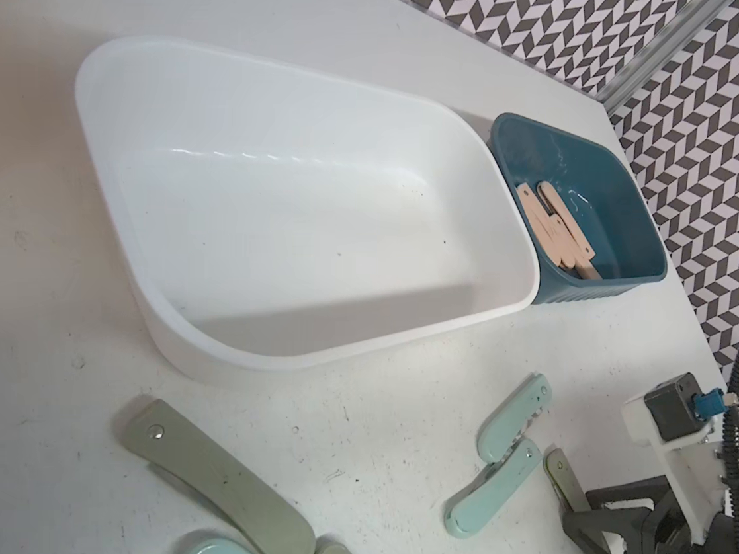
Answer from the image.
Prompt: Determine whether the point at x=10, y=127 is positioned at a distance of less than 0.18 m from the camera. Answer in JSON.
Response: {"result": false}

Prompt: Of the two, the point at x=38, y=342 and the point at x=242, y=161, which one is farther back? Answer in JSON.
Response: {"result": "point at x=242, y=161"}

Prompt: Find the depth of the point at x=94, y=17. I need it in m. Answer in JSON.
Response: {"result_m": 0.335}

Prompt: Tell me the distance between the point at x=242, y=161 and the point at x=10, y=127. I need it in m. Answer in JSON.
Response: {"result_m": 0.101}

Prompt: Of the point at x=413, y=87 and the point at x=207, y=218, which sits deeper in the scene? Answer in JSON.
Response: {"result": "point at x=413, y=87"}

